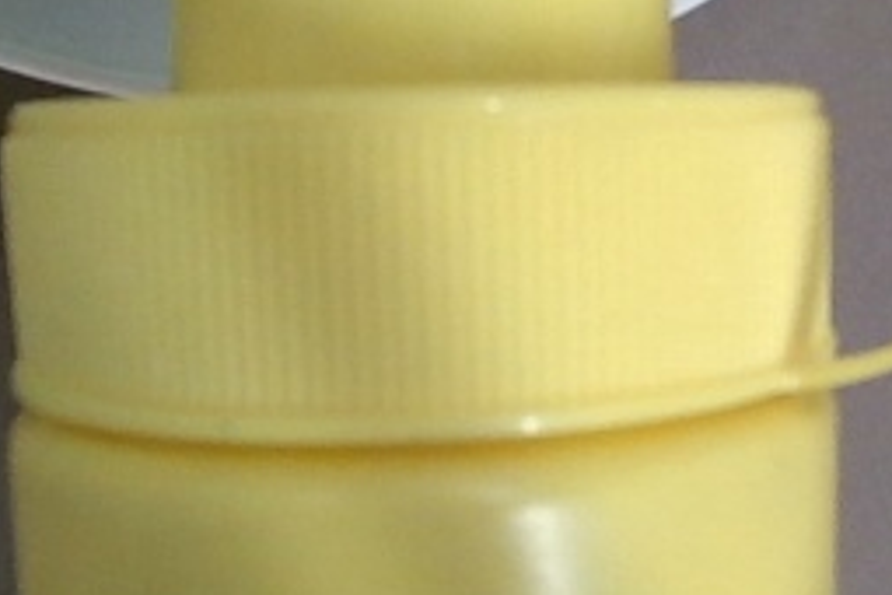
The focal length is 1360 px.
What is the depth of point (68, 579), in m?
0.084
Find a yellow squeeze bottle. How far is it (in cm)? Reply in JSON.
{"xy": [425, 477], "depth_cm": 7.6}
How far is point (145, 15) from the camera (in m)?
0.158
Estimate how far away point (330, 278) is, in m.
0.075
